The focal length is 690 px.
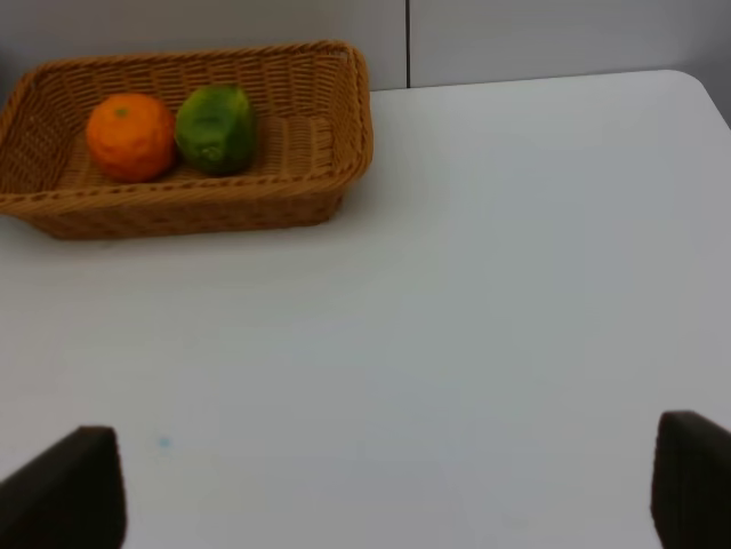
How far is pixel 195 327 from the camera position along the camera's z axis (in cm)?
47.4

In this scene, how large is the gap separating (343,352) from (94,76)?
0.356 metres

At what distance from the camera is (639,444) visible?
1.306 feet

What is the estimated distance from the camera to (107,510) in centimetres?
11.3

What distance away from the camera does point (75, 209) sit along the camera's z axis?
0.474 m

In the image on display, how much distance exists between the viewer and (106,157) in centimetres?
53.7

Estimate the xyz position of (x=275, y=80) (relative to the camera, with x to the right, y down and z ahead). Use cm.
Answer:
(-7.7, -17.6, 61.3)

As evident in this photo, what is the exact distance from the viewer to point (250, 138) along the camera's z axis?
548 mm

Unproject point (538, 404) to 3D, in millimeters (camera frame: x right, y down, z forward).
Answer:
(106, 75, 416)

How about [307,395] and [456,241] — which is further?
[456,241]

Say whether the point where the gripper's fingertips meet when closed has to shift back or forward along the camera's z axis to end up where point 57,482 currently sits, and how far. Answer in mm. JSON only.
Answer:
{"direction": "back", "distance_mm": 22}

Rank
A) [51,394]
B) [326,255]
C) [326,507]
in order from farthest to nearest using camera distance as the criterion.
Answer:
[326,255] > [51,394] > [326,507]

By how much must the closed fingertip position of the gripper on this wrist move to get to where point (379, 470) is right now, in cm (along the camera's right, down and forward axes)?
(0.5, 7.8, 27.2)

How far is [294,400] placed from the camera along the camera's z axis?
1.402 feet

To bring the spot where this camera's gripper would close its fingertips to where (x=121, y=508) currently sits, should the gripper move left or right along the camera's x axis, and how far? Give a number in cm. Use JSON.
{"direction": "left", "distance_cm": 4.6}

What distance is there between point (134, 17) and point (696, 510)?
62.5 cm

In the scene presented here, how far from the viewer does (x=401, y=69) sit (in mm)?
654

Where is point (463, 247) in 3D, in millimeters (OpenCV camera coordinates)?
(75, -23, 512)

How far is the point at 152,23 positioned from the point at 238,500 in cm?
43.5

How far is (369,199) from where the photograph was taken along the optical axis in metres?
0.556

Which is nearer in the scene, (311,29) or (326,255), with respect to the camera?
(326,255)

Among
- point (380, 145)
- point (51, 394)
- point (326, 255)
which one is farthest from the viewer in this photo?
point (380, 145)

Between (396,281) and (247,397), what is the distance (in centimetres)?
13.4

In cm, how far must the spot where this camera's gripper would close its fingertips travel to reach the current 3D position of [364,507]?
27.5

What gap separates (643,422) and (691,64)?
411 mm

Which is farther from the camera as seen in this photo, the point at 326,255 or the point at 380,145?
the point at 380,145

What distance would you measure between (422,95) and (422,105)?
0.059 feet
